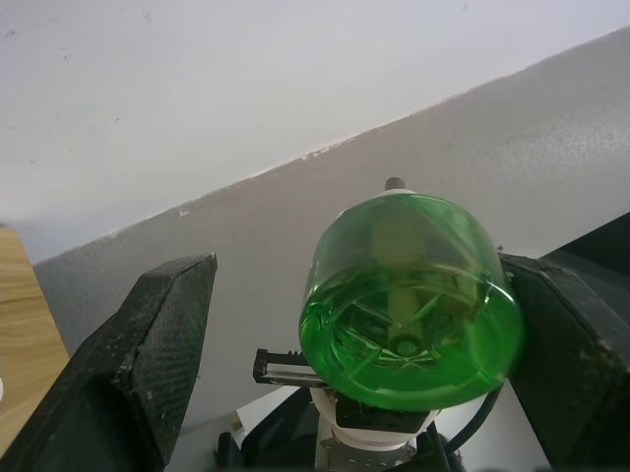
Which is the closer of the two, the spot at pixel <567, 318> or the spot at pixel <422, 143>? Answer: The spot at pixel <567, 318>
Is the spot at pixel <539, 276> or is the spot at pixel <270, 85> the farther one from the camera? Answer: The spot at pixel <270, 85>
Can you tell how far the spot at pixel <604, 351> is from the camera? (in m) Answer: Around 0.060 metres
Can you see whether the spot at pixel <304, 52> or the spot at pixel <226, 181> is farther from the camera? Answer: The spot at pixel <226, 181>
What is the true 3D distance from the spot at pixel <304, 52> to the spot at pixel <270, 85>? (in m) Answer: Around 0.058 metres
